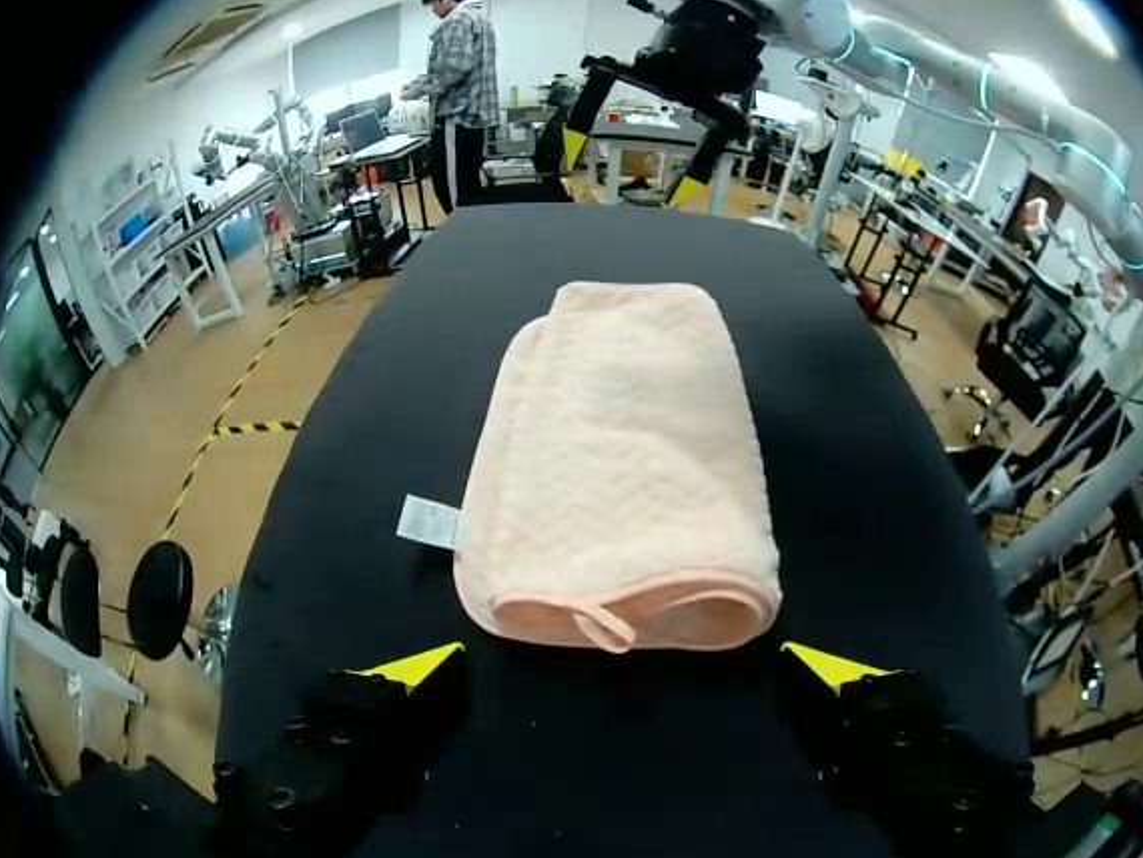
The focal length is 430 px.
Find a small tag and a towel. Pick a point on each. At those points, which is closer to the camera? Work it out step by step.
Small tag: pixel (428, 524), depth ~ 26.7 cm
Towel: pixel (614, 534), depth ~ 24.0 cm
Comparison: 24.0 < 26.7
Closer: towel
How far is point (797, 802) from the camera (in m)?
0.20
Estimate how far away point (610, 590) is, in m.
0.22
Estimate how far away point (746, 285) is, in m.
0.52
